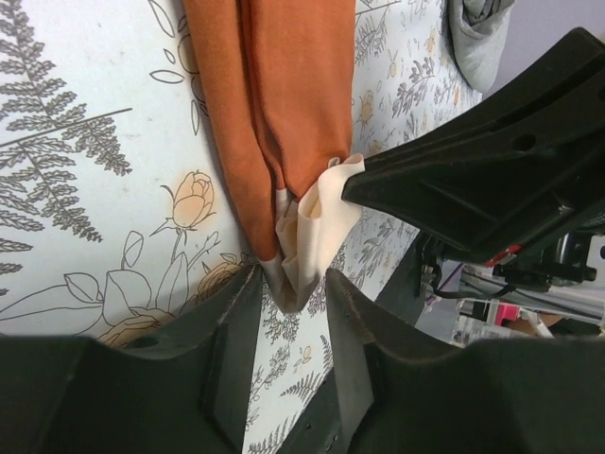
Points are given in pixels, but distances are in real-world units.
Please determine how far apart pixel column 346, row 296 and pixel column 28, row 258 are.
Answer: 8 cm
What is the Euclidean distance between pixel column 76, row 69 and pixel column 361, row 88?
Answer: 16 cm
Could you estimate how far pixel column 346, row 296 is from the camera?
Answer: 11 cm
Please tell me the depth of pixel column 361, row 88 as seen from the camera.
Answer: 21 cm
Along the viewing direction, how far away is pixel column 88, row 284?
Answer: 9 cm
